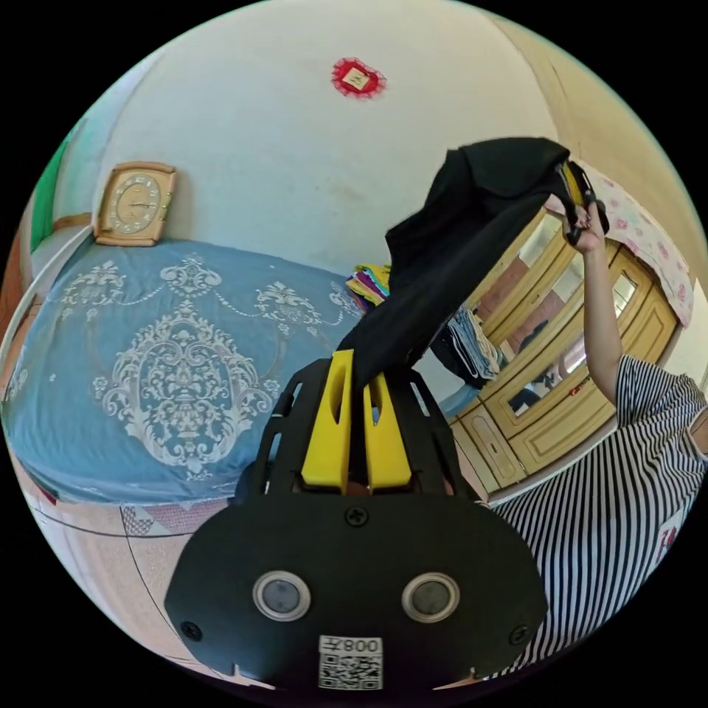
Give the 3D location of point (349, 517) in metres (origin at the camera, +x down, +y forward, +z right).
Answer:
(0.044, 0.048, -0.002)

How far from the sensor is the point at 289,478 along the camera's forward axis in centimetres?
6.0

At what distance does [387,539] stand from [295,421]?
55mm

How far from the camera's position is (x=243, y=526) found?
4.1 centimetres

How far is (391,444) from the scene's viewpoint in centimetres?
7.2

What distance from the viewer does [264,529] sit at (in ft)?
0.137

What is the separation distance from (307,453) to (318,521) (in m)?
0.026

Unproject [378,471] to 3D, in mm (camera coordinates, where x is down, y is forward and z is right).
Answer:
(38, 64, 7)

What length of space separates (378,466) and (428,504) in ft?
0.072

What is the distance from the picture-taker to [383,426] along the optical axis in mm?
79

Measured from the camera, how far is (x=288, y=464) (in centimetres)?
6.4

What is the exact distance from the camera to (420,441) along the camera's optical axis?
0.238 feet

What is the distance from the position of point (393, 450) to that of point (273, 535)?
48mm

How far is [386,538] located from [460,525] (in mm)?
22

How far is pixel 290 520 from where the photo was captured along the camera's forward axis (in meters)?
0.045

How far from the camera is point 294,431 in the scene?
0.247 ft

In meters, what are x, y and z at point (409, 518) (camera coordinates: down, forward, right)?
(0.043, 0.046, 0.014)
